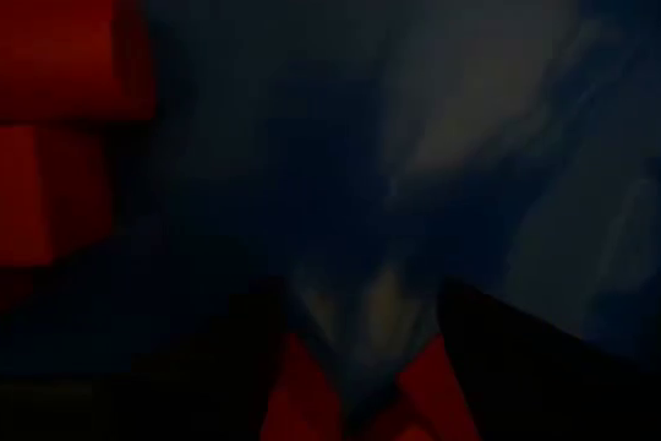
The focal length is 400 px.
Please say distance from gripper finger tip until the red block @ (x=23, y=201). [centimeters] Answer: Roughly 8.1 cm.
